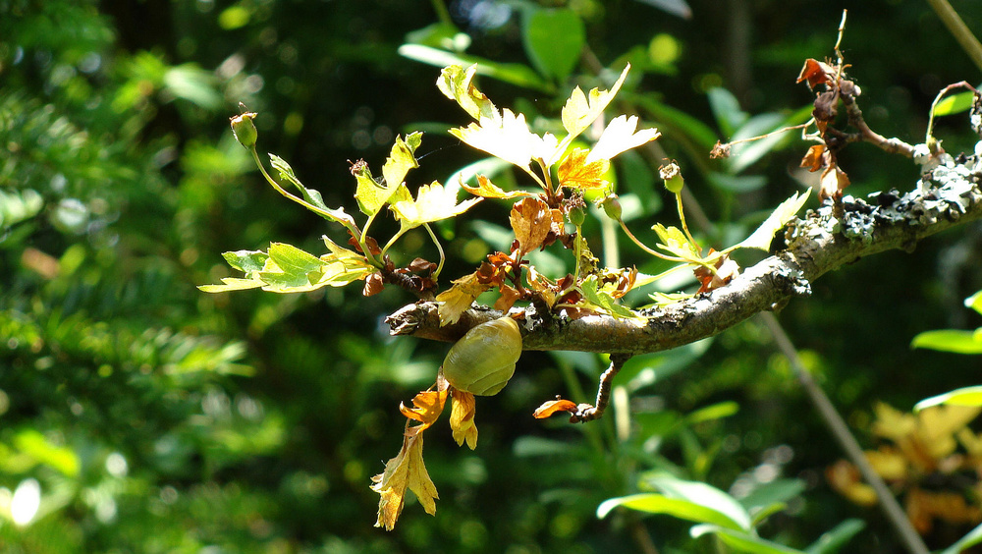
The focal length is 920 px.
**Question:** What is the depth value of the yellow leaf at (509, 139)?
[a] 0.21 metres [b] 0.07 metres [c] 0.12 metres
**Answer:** a

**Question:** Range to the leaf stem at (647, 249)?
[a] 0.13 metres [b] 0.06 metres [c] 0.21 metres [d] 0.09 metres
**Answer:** c

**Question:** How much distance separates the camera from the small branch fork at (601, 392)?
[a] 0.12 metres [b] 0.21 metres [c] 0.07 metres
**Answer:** b

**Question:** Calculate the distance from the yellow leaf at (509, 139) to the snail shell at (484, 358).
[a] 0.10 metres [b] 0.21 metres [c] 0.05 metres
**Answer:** c

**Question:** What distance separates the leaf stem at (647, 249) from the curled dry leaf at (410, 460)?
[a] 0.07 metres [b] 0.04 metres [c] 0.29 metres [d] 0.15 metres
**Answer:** a

